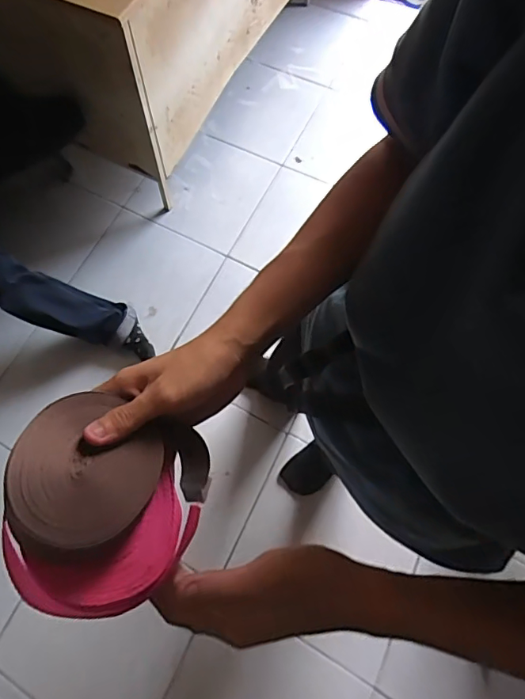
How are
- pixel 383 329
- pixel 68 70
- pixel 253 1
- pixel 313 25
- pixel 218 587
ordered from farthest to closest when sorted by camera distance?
pixel 313 25
pixel 253 1
pixel 68 70
pixel 383 329
pixel 218 587

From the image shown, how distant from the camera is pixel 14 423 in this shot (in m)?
1.315

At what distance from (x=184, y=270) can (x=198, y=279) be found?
5.6cm

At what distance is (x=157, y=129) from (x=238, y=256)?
0.451 meters

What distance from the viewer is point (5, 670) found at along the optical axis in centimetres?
118.7

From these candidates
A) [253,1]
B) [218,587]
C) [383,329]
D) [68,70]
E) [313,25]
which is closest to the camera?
[218,587]

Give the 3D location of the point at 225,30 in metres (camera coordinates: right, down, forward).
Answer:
(-0.115, -0.965, 1.293)

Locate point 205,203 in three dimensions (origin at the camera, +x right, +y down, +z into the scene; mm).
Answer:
(-198, -510, 1530)

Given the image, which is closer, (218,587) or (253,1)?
(218,587)

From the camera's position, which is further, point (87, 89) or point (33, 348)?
point (33, 348)

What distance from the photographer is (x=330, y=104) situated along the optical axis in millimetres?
1666

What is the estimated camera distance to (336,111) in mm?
1659

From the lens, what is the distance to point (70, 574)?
297 millimetres

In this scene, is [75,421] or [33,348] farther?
[33,348]

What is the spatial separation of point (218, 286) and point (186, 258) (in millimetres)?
142

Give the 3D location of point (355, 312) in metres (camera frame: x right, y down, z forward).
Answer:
(0.068, -0.037, 0.381)

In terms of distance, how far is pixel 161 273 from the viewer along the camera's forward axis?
1.460m

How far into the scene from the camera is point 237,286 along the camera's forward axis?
4.788ft

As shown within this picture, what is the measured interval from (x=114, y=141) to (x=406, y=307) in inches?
46.67

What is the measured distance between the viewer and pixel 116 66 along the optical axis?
0.961 m

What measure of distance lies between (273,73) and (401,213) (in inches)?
65.62

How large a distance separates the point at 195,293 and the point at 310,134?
71.1 centimetres

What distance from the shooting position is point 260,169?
1573mm
